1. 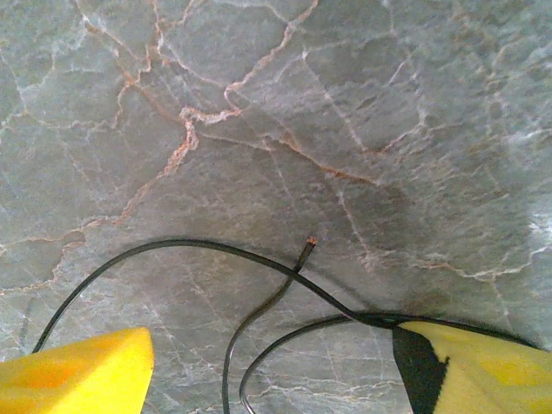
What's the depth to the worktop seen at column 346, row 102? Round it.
7 centimeters
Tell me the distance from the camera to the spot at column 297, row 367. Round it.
11 centimeters
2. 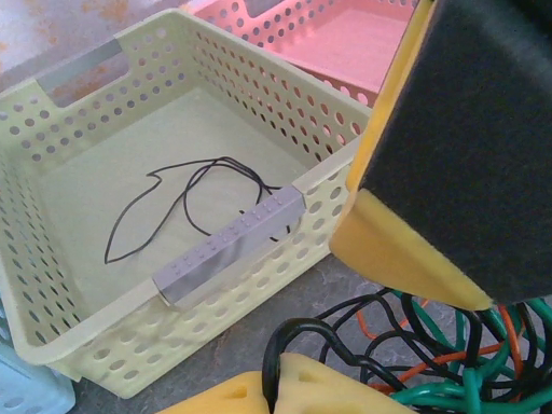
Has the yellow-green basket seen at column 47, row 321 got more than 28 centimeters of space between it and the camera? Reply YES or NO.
NO
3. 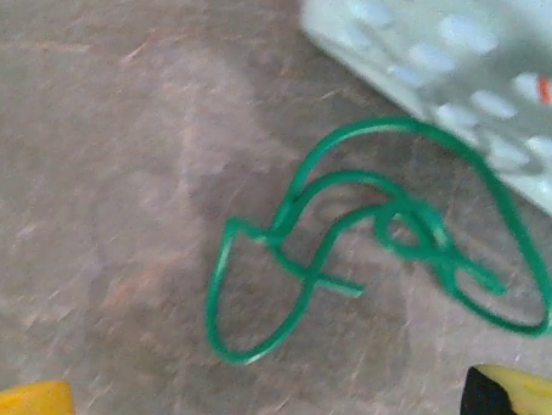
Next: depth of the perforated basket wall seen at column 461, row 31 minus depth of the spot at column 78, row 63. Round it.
-6 centimeters
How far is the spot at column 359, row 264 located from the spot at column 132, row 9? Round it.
9 centimeters
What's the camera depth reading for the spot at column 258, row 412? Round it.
13 centimeters
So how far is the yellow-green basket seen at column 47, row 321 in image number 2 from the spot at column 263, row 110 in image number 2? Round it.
22 centimeters
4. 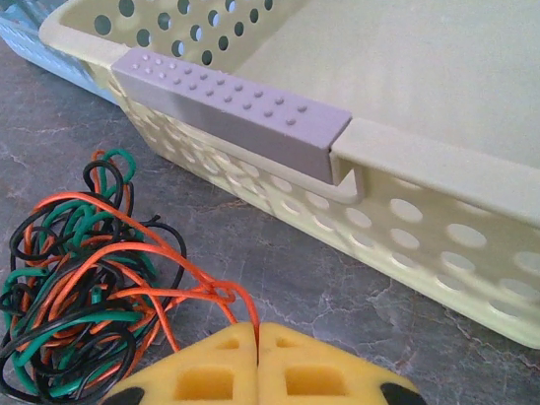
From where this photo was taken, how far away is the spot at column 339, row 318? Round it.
14 centimeters
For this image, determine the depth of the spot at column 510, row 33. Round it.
20 centimeters
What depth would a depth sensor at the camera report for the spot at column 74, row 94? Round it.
27 centimeters
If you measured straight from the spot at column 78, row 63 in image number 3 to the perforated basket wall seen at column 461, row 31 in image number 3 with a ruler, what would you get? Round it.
10 centimeters
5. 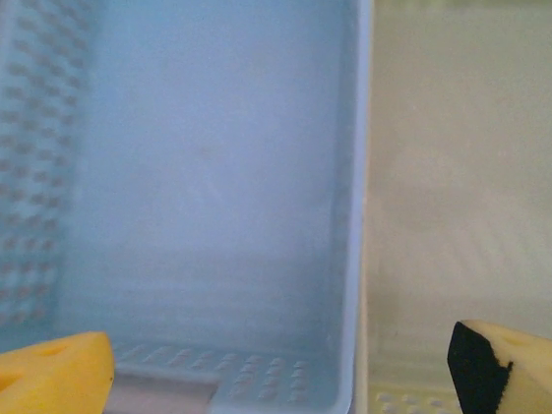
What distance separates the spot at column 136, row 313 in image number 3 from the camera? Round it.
13 centimeters
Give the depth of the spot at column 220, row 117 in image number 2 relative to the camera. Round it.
41 centimeters
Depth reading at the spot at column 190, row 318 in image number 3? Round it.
13 centimeters
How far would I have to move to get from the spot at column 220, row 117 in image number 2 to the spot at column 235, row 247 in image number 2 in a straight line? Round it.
24 centimeters
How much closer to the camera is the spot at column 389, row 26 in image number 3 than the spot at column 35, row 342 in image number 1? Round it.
5 centimeters
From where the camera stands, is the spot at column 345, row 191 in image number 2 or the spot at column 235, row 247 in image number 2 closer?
The spot at column 235, row 247 in image number 2
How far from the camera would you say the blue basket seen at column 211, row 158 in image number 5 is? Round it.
28 centimeters
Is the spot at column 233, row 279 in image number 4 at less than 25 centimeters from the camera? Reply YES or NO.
YES
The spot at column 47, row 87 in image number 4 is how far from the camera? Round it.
29 centimeters
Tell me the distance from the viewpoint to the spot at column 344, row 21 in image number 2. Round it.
49 centimeters
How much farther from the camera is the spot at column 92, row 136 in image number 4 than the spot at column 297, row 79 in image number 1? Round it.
17 centimeters
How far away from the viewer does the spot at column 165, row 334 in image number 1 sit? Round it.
12 centimeters
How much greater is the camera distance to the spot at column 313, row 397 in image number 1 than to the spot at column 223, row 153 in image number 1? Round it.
3 centimeters
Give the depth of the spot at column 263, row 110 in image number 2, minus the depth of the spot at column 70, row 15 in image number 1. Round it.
28 centimeters
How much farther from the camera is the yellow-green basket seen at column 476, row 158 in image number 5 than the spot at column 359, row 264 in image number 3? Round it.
13 centimeters
